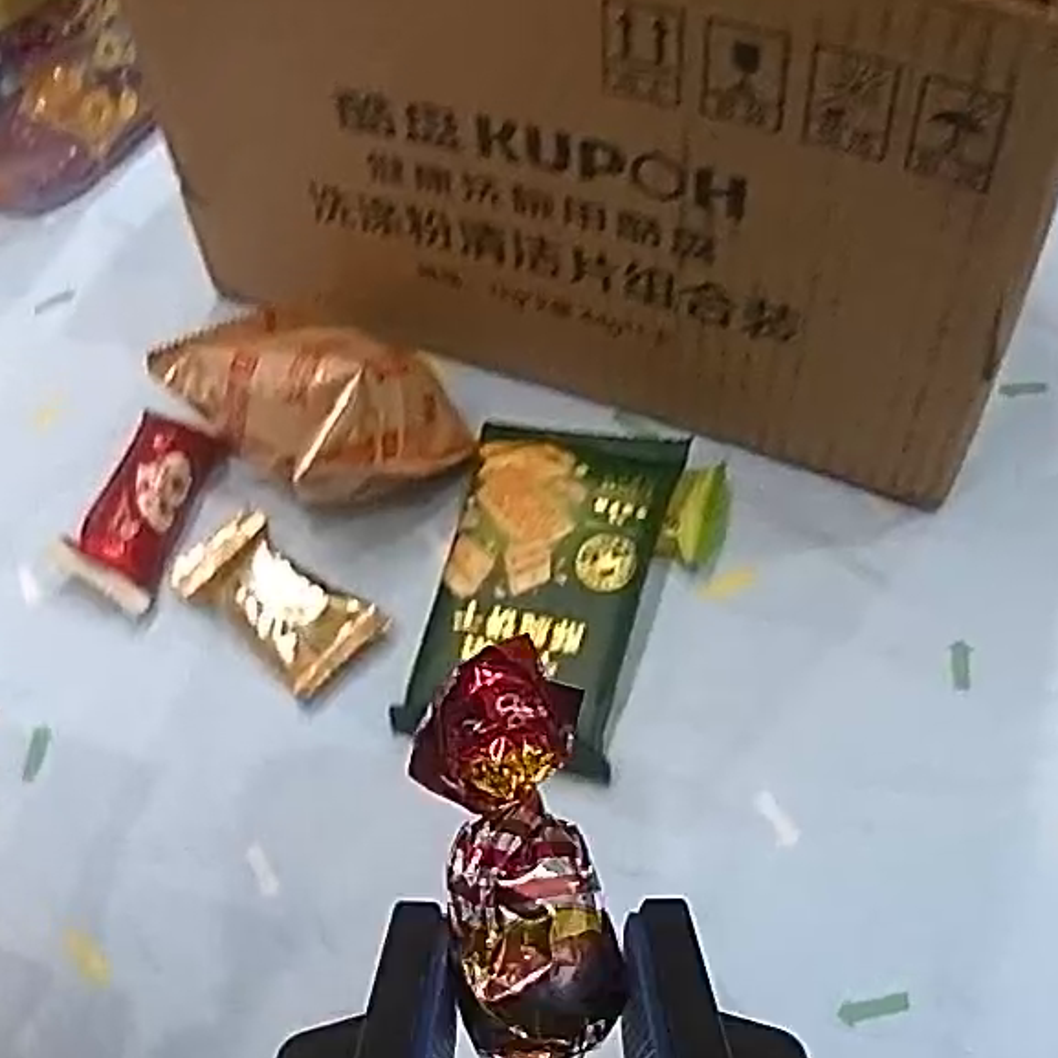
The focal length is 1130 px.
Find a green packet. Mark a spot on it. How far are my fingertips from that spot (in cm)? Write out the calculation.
Where the fingertips would meet: at (547, 940), depth ≈ 12.9 cm
Green packet: at (556, 538), depth ≈ 27.1 cm
Ahead = object depth − fingertip depth = 27.1 − 12.9 = 14.2 cm
Right of the fingertips ≈ 0.3 cm
Down from the fingertips ≈ -5.8 cm
Total distance = √(ahead² + right² + down²) = √(14.2² + 0.3² + (-5.8)²) = 15.3 cm
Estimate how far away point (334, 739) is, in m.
0.27
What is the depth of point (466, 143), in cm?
24.9
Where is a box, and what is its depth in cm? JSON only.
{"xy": [659, 74], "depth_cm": 21.0}
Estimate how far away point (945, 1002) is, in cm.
22.7
